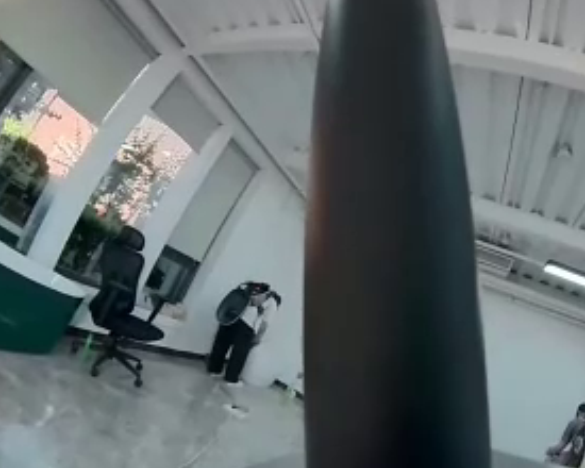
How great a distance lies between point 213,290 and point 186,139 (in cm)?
180.1

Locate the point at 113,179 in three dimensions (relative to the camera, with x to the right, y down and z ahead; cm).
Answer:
(-168.6, -52.6, 306.1)

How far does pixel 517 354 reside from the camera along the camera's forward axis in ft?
10.12

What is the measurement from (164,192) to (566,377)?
16.790 ft

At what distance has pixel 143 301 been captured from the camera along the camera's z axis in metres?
3.60

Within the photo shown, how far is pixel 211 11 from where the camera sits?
2.58m

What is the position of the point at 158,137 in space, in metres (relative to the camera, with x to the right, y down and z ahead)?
(-1.339, -0.954, 3.255)

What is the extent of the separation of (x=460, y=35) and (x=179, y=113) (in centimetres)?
272.0

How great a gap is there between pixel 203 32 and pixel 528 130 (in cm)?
287.7

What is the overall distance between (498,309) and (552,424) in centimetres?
165.0

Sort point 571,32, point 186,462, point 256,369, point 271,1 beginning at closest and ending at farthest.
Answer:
1. point 571,32
2. point 186,462
3. point 271,1
4. point 256,369

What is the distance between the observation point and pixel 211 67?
10.283ft

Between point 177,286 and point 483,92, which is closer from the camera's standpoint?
point 483,92

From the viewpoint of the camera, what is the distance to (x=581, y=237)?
6.840 ft

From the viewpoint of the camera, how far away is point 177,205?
357.3 centimetres

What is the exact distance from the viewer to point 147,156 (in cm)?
324.0

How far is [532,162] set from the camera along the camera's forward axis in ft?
6.49

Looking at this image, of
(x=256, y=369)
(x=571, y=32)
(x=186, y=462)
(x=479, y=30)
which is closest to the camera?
(x=571, y=32)

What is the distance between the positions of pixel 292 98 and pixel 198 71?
0.99 meters

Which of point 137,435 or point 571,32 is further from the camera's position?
point 137,435

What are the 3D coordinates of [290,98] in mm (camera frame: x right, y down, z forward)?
(-62, -1327, 3183)

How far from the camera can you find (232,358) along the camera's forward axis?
12.406 ft

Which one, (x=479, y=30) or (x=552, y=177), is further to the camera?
(x=552, y=177)
